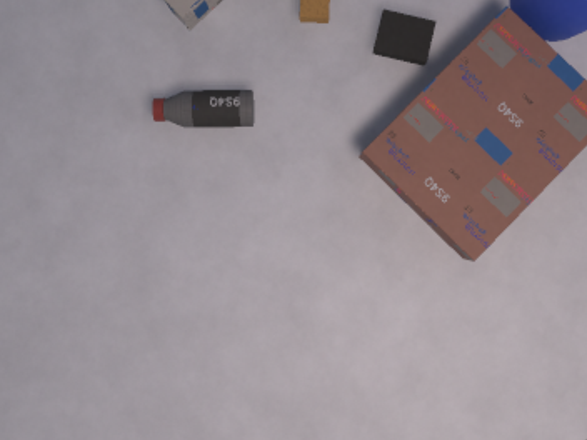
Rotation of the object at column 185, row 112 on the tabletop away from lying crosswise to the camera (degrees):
1 degree
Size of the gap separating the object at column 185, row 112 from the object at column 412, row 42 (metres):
0.163 m
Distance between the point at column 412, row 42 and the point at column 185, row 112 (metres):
0.301 m
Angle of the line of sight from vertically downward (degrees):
2 degrees
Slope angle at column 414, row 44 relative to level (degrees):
0 degrees
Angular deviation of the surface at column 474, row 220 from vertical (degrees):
90 degrees
